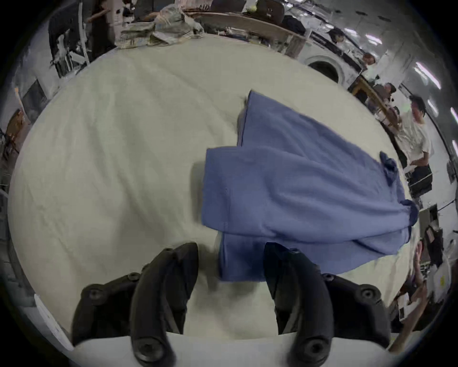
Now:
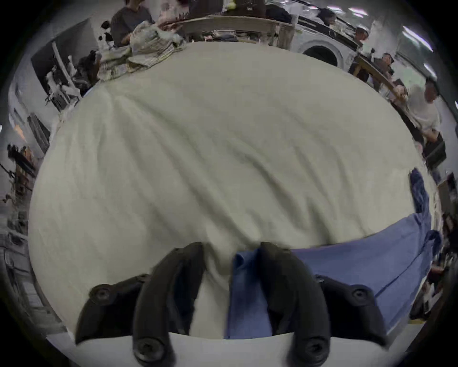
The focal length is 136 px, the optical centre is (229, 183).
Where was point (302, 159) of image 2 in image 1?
[300, 133]
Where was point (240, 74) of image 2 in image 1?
[253, 65]
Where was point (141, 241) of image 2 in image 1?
[147, 169]
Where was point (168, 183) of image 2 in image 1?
[186, 123]
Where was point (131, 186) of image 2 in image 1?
[146, 122]
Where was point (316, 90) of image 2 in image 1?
[315, 93]
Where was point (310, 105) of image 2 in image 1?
[309, 101]
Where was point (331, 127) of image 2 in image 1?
[324, 120]
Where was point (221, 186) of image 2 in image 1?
[235, 133]
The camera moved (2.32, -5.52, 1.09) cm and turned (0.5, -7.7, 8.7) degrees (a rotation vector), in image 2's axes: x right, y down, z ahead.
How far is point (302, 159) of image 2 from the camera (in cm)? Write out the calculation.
Match in image 1: (300, 133)
Lens distortion: too large to triangulate
Depth: about 13.6 cm
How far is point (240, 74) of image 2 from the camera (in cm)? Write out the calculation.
Match in image 1: (253, 65)
Lens distortion: too large to triangulate
Depth: about 21.2 cm
